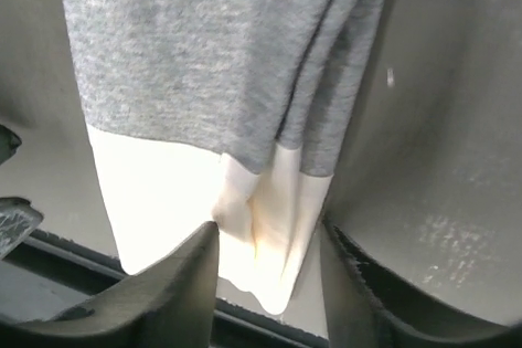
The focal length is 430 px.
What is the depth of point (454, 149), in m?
0.12
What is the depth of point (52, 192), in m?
0.19
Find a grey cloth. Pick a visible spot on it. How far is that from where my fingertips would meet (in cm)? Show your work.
Where the fingertips would meet: at (269, 229), depth: about 14.9 cm
Grey cloth: at (222, 18), depth: about 10.0 cm
Ahead = object depth - fingertip depth = 10.0 - 14.9 = -4.9 cm
Right of the fingertips: about -1.0 cm
Down from the fingertips: about -5.5 cm
Straight-line distance = sqrt(ahead^2 + right^2 + down^2) = sqrt((-4.9)^2 + (-1.0)^2 + (-5.5)^2) = 7.4 cm
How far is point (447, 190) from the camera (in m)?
0.12
